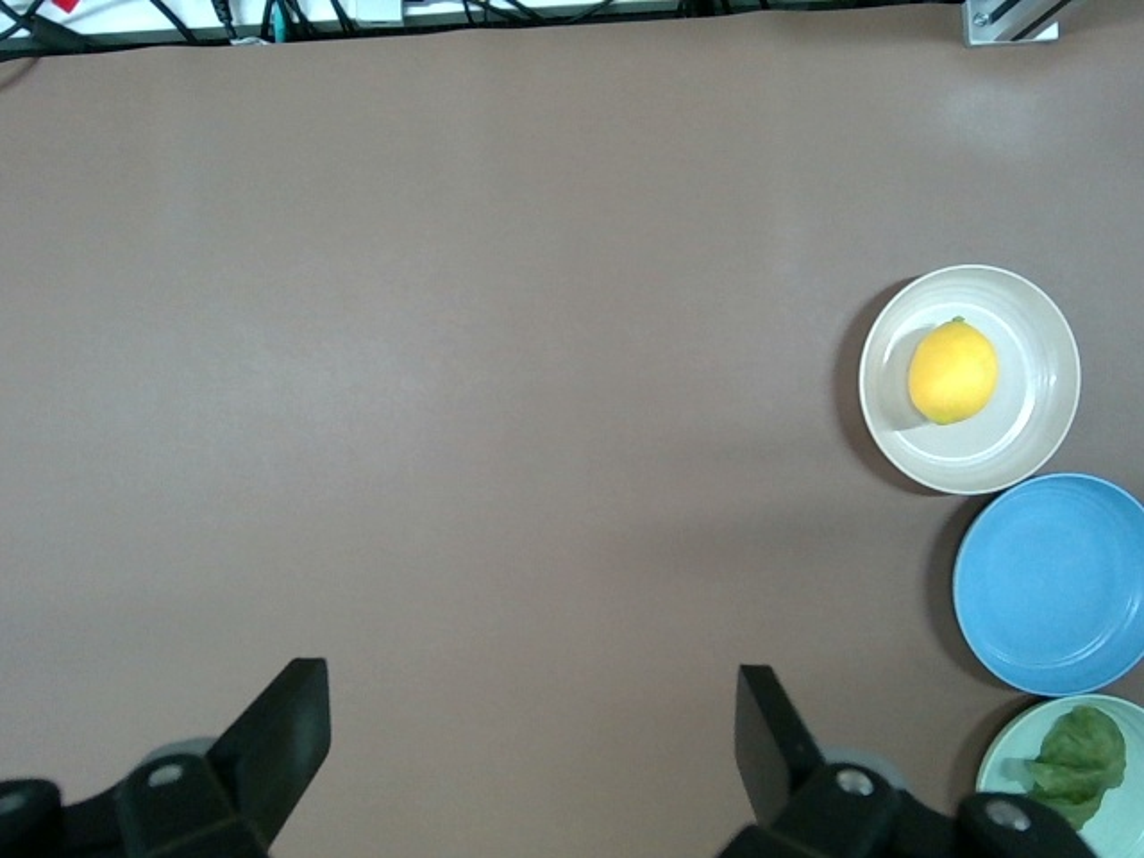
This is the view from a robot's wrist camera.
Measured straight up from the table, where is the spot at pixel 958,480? 1.6 cm.
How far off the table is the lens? 59.8 cm.
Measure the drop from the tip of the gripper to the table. 43.6 cm.
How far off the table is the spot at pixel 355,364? 0.0 cm.
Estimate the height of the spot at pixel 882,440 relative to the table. 1.8 cm.
